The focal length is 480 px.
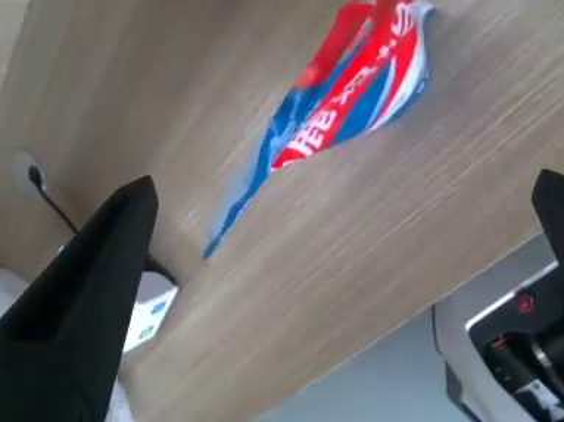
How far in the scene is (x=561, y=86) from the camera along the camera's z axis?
27.9 centimetres

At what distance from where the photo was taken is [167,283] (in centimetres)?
50.6

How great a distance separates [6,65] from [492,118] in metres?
0.493

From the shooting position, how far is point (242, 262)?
17.73 inches

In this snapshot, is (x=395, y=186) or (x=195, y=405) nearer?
(x=395, y=186)

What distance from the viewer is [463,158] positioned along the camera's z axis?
0.319 m

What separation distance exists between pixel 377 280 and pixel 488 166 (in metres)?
0.124

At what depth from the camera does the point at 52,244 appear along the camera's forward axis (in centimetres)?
60.8

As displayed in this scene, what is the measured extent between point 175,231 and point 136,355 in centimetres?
19.5

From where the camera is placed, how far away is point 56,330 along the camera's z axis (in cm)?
8.0

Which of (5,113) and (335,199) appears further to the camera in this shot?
(5,113)

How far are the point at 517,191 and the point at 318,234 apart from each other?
0.512 feet

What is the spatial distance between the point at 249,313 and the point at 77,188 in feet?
0.815

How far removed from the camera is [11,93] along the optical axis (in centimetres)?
55.8

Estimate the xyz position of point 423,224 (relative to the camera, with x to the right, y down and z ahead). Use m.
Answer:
(0.104, 0.010, 0.347)

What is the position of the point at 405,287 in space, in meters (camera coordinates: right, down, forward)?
(0.097, 0.059, 0.369)

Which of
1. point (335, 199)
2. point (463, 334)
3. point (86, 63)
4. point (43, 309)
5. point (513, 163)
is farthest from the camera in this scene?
point (463, 334)

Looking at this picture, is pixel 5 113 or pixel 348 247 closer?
pixel 348 247

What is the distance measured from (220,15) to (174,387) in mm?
411

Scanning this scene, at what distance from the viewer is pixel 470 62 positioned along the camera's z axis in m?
0.300

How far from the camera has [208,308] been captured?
493 millimetres

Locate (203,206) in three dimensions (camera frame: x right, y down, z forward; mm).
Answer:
(-72, -4, 456)

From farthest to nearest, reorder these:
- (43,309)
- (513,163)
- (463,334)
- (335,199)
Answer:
1. (463,334)
2. (335,199)
3. (513,163)
4. (43,309)
